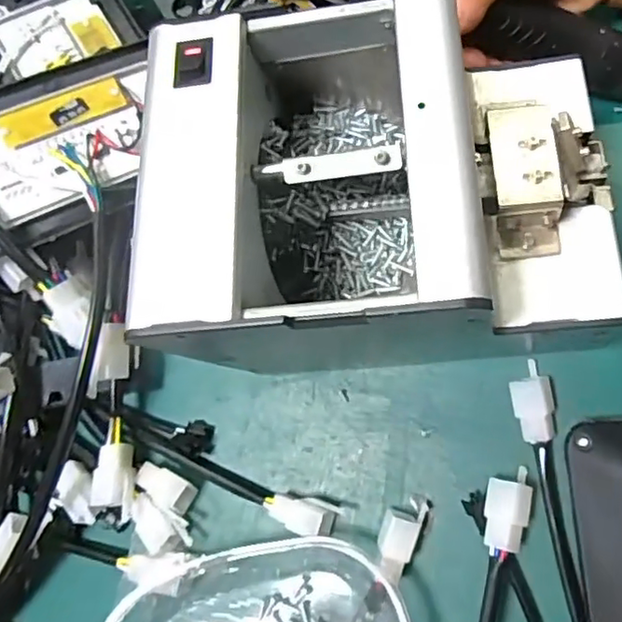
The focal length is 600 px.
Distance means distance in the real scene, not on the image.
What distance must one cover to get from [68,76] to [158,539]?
25.4 cm

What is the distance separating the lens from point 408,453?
0.323 meters

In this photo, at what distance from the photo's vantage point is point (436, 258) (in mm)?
187

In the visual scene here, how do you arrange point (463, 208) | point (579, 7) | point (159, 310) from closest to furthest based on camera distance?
point (463, 208) < point (159, 310) < point (579, 7)

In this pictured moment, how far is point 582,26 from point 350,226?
16.4 cm

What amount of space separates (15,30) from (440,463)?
1.132ft

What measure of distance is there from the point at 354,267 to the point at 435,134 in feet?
0.319

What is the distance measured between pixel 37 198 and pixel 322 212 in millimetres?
169

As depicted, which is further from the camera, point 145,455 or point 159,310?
point 145,455

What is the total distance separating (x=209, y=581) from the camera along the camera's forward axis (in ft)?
1.078

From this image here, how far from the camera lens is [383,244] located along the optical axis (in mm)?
274

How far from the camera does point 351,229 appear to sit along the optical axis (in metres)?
0.281

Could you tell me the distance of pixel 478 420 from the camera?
1.026 ft

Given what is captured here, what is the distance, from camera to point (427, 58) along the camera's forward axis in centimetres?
20.0

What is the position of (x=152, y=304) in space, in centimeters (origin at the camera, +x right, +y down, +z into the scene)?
(-5.1, -0.4, 21.2)

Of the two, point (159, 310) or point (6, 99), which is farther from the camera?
point (6, 99)

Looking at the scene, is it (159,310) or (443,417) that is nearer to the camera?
(159,310)

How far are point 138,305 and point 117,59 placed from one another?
0.208 m

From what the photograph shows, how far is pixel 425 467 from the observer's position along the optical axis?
0.318 meters

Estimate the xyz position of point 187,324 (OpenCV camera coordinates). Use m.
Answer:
(-0.038, 0.002, 0.206)

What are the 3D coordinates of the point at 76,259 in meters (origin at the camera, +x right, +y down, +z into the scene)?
(-0.135, -0.034, 0.377)

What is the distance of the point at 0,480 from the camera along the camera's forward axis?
0.368 m

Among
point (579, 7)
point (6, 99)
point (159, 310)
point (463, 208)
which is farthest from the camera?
point (6, 99)
